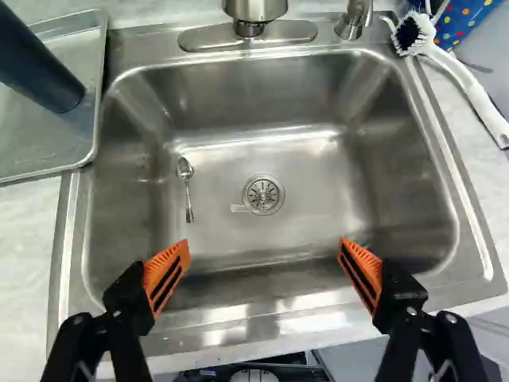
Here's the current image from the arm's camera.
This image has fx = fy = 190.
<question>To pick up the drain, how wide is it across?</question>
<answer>about 11.1 cm</answer>
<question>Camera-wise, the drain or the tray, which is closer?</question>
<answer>the tray</answer>
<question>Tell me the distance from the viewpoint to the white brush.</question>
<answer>about 32.9 cm</answer>
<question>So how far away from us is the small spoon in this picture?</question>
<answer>about 49.7 cm</answer>
